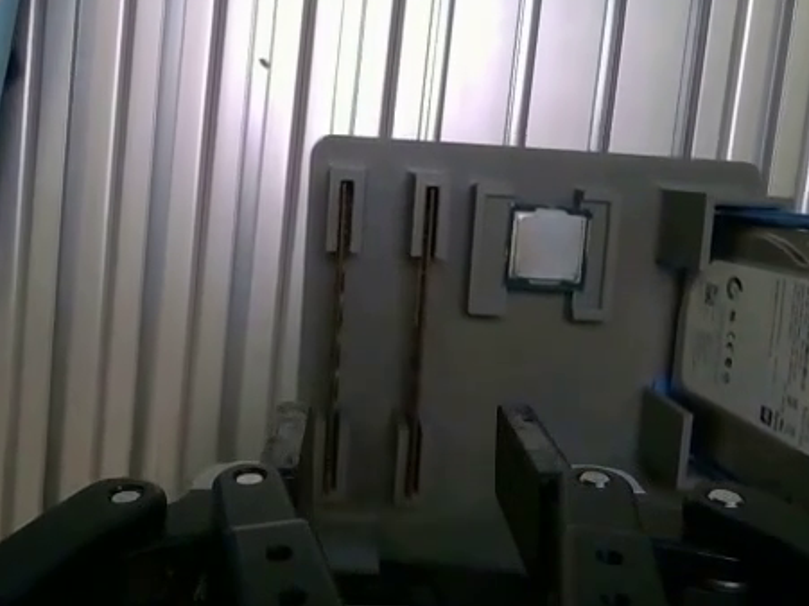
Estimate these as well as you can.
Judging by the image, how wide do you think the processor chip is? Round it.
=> roughly 0.03 meters
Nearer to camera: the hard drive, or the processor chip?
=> Going with the hard drive.
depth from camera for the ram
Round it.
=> It's about 0.32 meters away.
